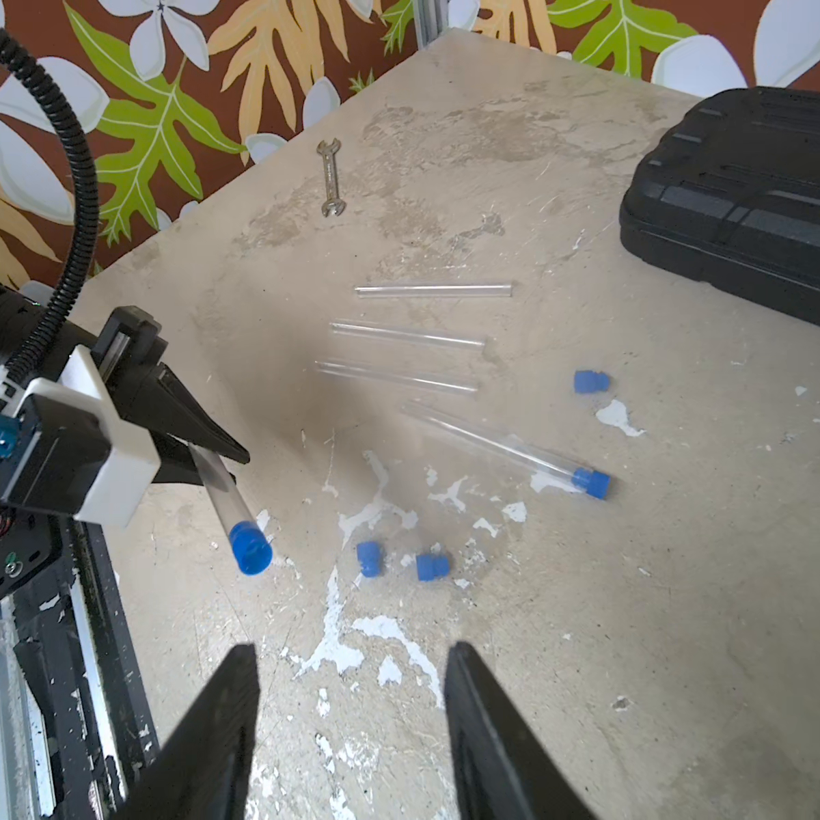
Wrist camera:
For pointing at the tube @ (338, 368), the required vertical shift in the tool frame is down.
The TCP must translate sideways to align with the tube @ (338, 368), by 11 mm left.
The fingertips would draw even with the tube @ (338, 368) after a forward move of 332 mm.
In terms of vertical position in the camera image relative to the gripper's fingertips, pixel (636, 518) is further up.
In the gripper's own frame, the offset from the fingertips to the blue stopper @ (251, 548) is 45 mm left, 59 mm down and 98 mm forward.
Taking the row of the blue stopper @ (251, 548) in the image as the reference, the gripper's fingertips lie below it.
